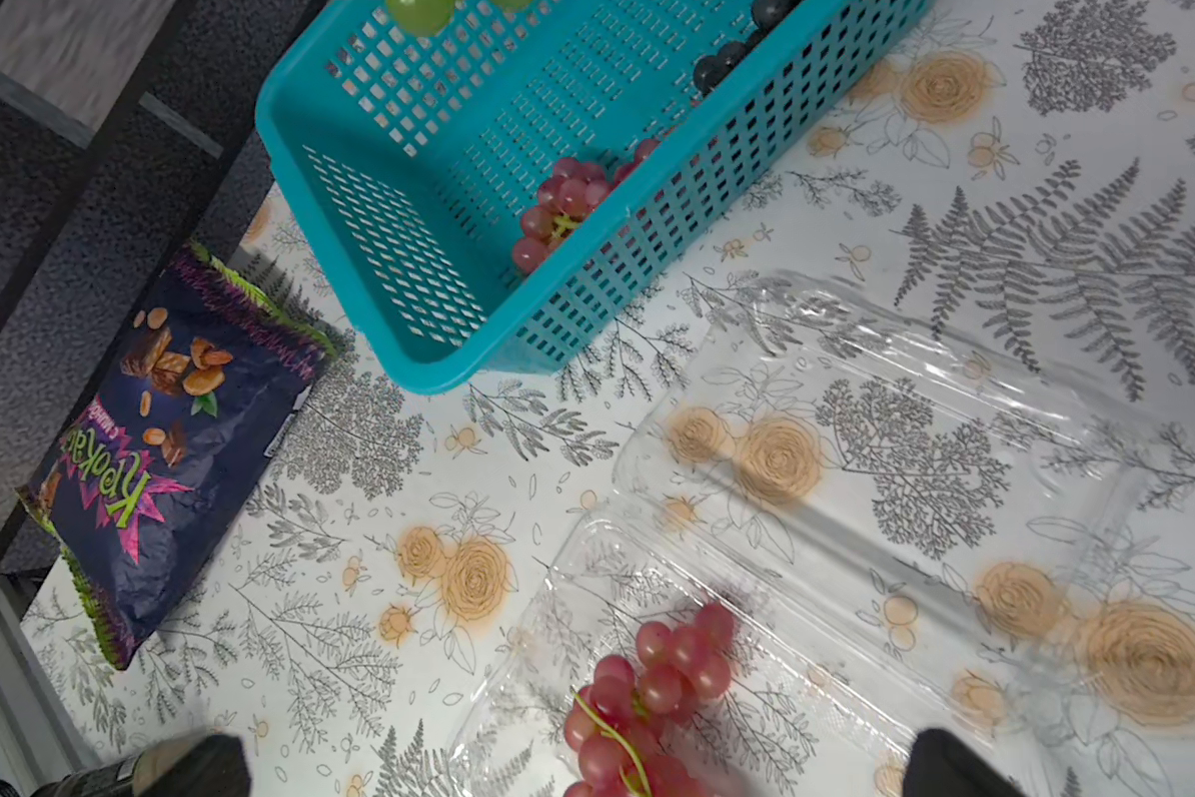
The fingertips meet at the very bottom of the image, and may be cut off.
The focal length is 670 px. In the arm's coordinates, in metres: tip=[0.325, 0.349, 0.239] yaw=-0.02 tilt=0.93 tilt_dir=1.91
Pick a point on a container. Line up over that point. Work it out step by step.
Container: at (875, 488)
Where the gripper would land: (799, 712)
Error right in the image ≈ 0.042 m
Error up in the image ≈ 0.085 m
Image right, in the arm's axes = (cos(yaw), sin(yaw)) = (cos(-0.02), sin(-0.02)) = (1.000, -0.020)
Image up, in the arm's axes = (-sin(yaw), cos(yaw)) = (0.020, 1.000)
Move = error right · image right + error up · image up = 0.042 · (1.000, -0.020) + 0.085 · (0.020, 1.000) = (0.044, 0.084) m
Goal = tip + move = (0.325, 0.349) + (0.044, 0.084) = (0.369, 0.433) m
Distance to move = √(0.044² + 0.084²) = 0.095 m
Lined up already (within 0.02 m)? 0.095 ≥ 0.02, so no
